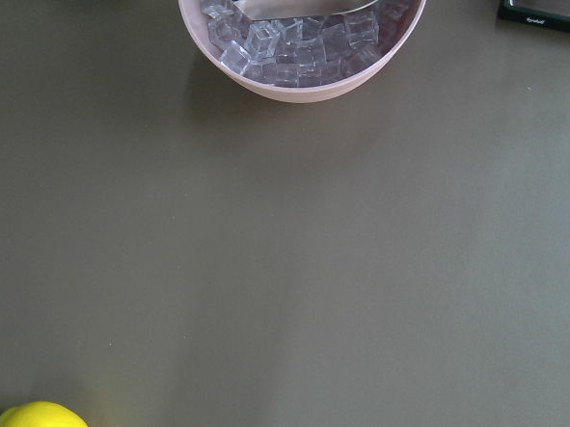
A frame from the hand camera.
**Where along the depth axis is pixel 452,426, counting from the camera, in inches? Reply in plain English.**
Pixel 452,426 appears at a camera distance of 14.8 inches.

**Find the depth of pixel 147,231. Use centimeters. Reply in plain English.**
The z-distance from the camera to pixel 147,231 is 42.5 centimeters.

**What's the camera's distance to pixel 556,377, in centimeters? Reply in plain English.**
The camera is separated from pixel 556,377 by 37.4 centimeters.

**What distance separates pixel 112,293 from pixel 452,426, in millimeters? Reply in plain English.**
The actual distance between pixel 112,293 and pixel 452,426 is close to 325 millimeters.

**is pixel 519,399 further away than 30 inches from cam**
No.

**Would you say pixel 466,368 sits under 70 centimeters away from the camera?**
Yes.

